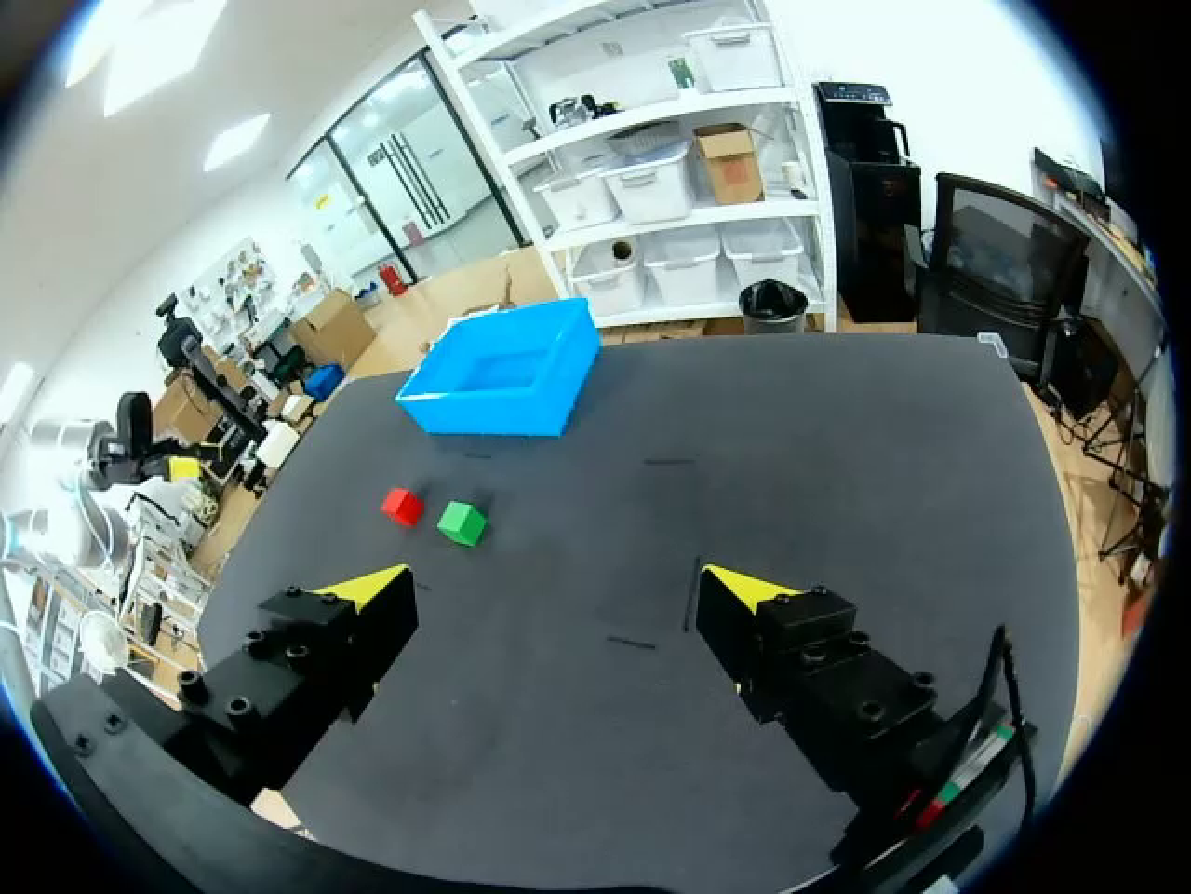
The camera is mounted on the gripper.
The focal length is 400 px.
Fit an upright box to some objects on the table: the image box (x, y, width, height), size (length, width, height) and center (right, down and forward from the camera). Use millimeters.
green cube: [437, 501, 49, 47], [34, 31, 26], [-124, 77, 356] mm

